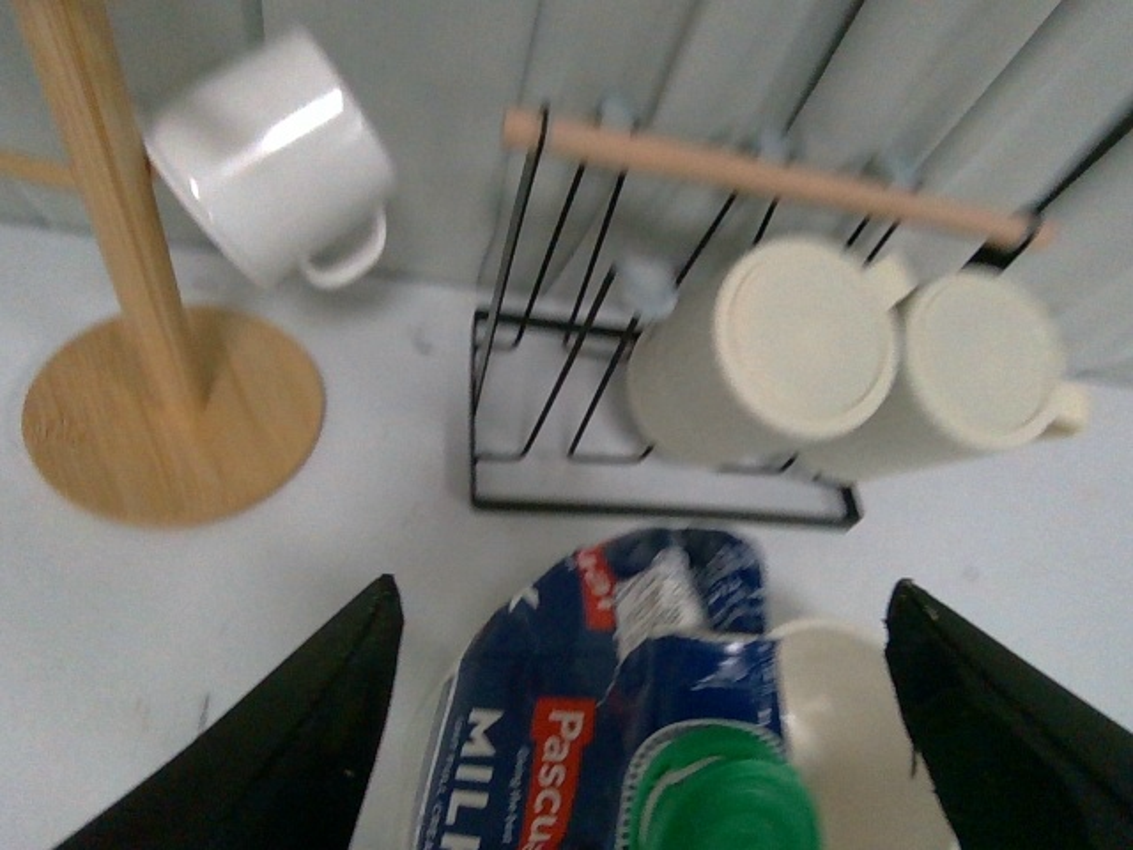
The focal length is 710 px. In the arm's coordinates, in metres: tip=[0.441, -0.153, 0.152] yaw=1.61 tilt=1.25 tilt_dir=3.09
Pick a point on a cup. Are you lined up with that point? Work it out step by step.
Cup: pixel (273, 158)
Going straight down, the gripper lands at: (486, 772)
Gap right in the image ≈ -0.096 m
Gap up in the image ≈ 0.175 m
Image right, in the arm's axes = (cos(yaw), sin(yaw)) = (cos(1.61), sin(1.61)) = (-0.039, 0.999)
Image up, in the arm's axes = (-sin(yaw), cos(yaw)) = (-0.999, -0.039)
Move = gap right * image right + gap up * image up = -0.096 * (-0.039, 0.999) + 0.175 * (-0.999, -0.039) = (-0.171, -0.103) m
Goal = tip + move = (0.441, -0.153) + (-0.171, -0.103) = (0.270, -0.256) m
Distance to move = sqrt((-0.171)^2 + (-0.103)^2) = 0.200 m
Lined up (within 0.02 m)? 0.200 >= 0.02, so no
